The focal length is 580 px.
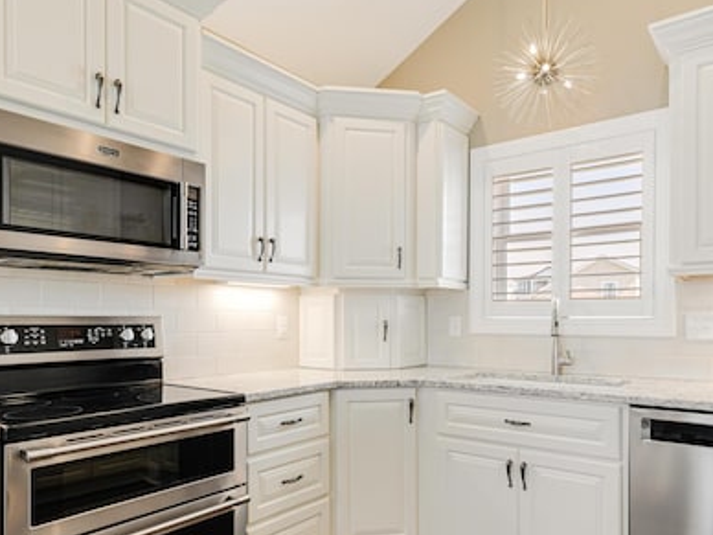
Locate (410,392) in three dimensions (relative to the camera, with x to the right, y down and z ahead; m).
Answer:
(0.27, 0.62, 2.79)

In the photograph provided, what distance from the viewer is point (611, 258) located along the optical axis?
2.87 m

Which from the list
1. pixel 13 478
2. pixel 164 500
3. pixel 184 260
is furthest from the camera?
pixel 184 260

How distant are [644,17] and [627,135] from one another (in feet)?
1.93

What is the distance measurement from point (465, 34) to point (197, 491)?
2.91 meters

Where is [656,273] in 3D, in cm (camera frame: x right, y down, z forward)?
(145, 3, 271)

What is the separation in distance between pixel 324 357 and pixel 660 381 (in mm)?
1711

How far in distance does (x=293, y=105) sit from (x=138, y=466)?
189 cm

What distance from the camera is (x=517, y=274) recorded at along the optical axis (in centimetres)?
319

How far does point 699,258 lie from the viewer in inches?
91.7

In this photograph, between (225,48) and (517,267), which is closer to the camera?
(225,48)

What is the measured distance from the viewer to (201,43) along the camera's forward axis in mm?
2498

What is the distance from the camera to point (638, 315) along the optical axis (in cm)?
276

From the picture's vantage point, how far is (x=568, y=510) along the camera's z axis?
2.29 m

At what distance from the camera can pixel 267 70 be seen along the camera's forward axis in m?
2.84

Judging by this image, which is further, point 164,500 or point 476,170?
point 476,170

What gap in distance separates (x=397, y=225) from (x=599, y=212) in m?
1.05

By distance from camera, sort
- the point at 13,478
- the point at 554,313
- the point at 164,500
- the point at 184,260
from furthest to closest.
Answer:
1. the point at 554,313
2. the point at 184,260
3. the point at 164,500
4. the point at 13,478

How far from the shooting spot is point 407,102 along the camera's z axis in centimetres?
315

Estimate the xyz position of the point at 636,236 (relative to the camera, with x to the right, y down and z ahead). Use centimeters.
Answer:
(139, -15, 280)

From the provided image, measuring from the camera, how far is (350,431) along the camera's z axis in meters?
2.73

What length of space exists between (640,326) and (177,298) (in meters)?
2.23

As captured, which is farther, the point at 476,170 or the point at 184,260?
the point at 476,170
